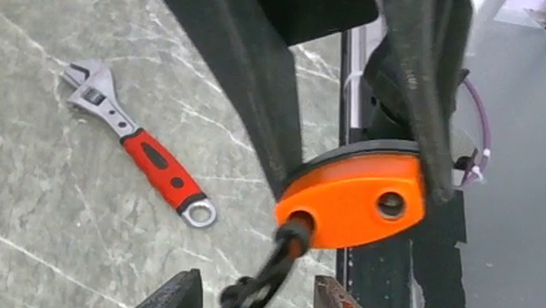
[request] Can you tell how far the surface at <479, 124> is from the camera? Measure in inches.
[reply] 27.1 in
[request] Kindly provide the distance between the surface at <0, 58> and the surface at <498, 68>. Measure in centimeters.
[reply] 60.6 cm
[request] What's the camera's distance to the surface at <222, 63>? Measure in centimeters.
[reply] 19.2 cm
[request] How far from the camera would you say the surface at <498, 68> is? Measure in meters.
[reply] 0.757 m
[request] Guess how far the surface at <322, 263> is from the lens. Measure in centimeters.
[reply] 55.2 cm
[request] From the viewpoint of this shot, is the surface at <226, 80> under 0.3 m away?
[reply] Yep
